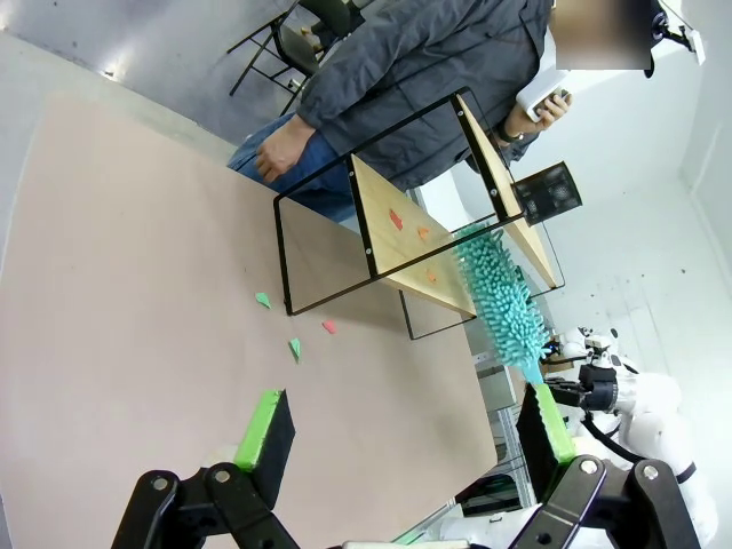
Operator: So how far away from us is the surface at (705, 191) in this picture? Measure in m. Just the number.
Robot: 2.50
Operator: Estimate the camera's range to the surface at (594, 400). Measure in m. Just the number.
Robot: 0.68
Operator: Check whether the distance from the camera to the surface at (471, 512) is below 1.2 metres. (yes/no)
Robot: No
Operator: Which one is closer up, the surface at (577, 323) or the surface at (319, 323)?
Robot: surface at (319, 323)
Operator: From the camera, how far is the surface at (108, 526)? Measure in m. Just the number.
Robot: 0.27
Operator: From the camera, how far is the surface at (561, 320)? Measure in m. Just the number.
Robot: 3.30
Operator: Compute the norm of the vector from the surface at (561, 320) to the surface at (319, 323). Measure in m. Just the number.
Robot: 3.18
